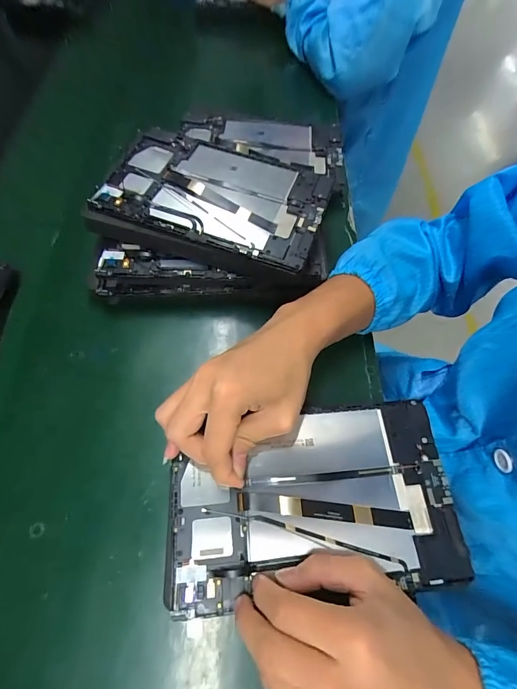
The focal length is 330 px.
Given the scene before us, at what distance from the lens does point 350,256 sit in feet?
1.169

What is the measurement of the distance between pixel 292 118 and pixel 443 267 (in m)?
0.873

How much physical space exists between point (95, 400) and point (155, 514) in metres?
0.124

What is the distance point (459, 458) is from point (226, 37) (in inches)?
33.23

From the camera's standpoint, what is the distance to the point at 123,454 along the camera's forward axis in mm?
321

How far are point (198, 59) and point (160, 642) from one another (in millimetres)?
1018

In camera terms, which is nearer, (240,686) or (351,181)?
(240,686)

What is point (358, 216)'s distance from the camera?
925 mm

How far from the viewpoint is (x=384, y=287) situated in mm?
335

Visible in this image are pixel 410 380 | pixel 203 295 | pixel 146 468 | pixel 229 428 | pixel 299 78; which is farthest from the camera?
pixel 299 78

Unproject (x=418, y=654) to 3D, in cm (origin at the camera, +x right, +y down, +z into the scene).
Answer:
(9.8, 19.0, 20.5)

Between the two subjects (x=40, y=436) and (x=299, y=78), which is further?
(x=299, y=78)

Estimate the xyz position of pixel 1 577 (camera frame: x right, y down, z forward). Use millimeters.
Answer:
(-210, 190, 273)

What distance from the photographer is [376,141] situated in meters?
0.771

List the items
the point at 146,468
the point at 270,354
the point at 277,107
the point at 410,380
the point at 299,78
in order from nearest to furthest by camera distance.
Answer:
the point at 270,354, the point at 146,468, the point at 410,380, the point at 299,78, the point at 277,107

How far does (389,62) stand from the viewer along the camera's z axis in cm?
55.3

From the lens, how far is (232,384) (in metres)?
0.242

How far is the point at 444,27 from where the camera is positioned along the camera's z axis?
0.586 metres

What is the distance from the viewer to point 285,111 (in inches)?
37.46

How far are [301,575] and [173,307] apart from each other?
11.14 inches

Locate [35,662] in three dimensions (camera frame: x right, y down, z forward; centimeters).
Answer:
(-16.6, 23.7, 24.9)

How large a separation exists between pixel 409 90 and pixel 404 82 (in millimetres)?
42

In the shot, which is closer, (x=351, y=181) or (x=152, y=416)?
(x=152, y=416)
